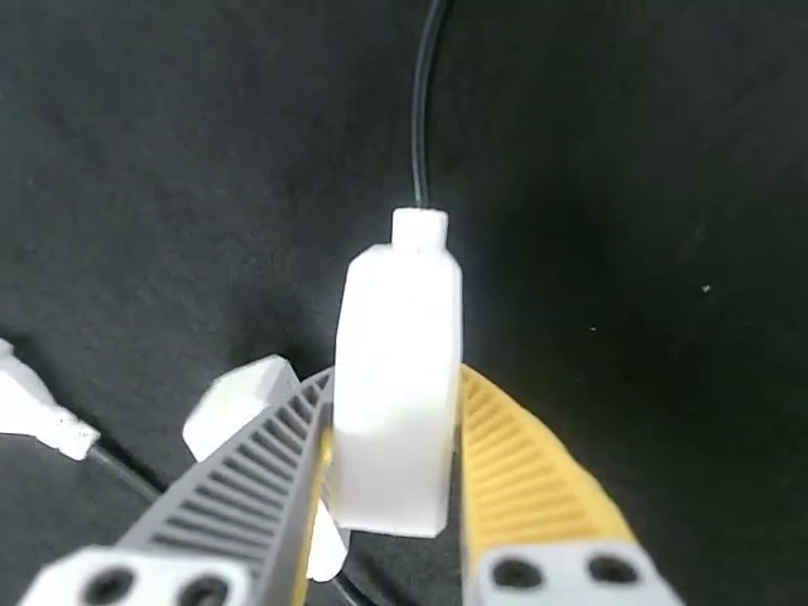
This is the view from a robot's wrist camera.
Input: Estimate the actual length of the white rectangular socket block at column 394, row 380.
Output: Roughly 6.0 cm.
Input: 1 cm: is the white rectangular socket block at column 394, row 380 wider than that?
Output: yep
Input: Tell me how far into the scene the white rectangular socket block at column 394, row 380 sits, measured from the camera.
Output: Depth: 9.9 cm.
